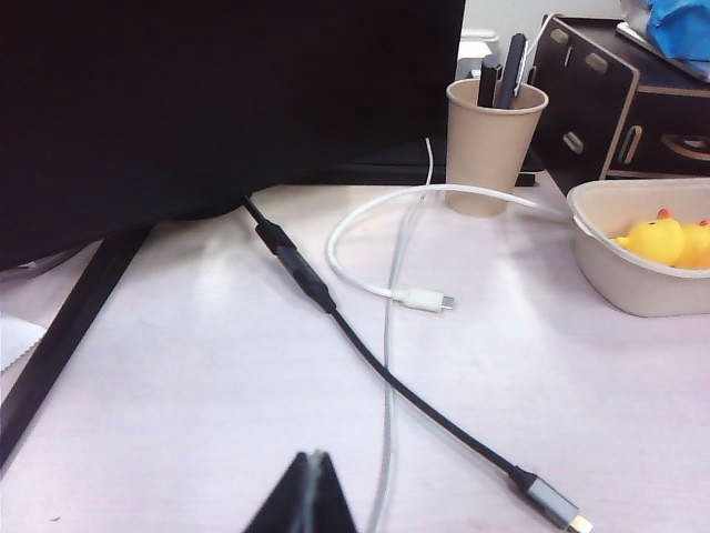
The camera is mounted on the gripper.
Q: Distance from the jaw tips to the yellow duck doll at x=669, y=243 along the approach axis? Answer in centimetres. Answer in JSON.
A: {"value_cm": 23.7}
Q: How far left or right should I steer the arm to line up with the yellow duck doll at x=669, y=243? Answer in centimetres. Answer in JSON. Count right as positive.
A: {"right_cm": 20.8}
